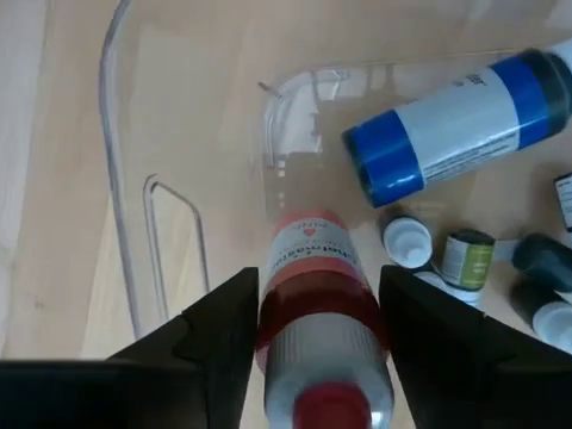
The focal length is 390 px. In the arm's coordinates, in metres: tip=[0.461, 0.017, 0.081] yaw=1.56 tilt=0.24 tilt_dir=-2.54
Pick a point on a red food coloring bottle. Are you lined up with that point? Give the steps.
Red food coloring bottle: pixel (314, 312)
Spot straight below the gripper: (323, 287)
Gap right in the image ≈ -0.001 m
Gap up in the image ≈ 0.001 m
Image right, in the arm's axes = (cos(yaw), sin(yaw)) = (cos(1.56), sin(1.56)) = (0.011, 1.000)
Image up, in the arm's axes = (-sin(yaw), cos(yaw)) = (-1.000, 0.011)
Move = gap right × image right + gap up × image up = -0.001 × (0.011, 1.000) + 0.001 × (-1.000, 0.011) = (-0.001, -0.001) m
Goal = tip + move = (0.461, 0.017) + (-0.001, -0.001) = (0.460, 0.016) m
Distance to move = √((-0.001)² + (-0.001)²) = 0.001 m
Lined up (within 0.02 m)? 0.001 < 0.02, so yes
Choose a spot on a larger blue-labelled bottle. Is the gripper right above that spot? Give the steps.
Larger blue-labelled bottle: pixel (476, 113)
Spot straight below the gripper: (323, 287)
Gap right in the image ≈ 0.052 m
Gap up in the image ≈ 0.052 m
Image right, in the arm's axes = (cos(yaw), sin(yaw)) = (cos(1.56), sin(1.56)) = (0.011, 1.000)
Image up, in the arm's axes = (-sin(yaw), cos(yaw)) = (-1.000, 0.011)
Move = gap right × image right + gap up × image up = 0.052 × (0.011, 1.000) + 0.052 × (-1.000, 0.011) = (-0.051, 0.053) m
Goal = tip + move = (0.461, 0.017) + (-0.051, 0.053) = (0.410, 0.070) m
Distance to move = √((-0.051)² + 0.053²) = 0.074 m
Lined up (within 0.02 m)? 0.074 ≥ 0.02, so no
